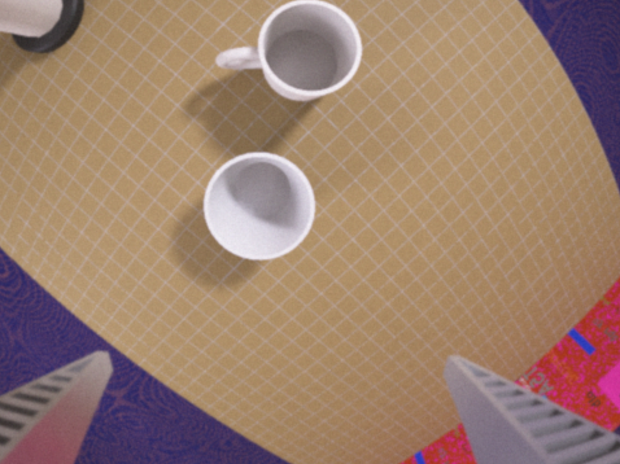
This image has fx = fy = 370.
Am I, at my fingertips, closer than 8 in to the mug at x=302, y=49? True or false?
false

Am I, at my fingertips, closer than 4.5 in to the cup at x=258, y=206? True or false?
false

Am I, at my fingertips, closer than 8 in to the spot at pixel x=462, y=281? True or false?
false

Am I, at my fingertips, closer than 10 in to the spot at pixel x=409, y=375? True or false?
false

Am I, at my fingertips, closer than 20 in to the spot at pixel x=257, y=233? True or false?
true

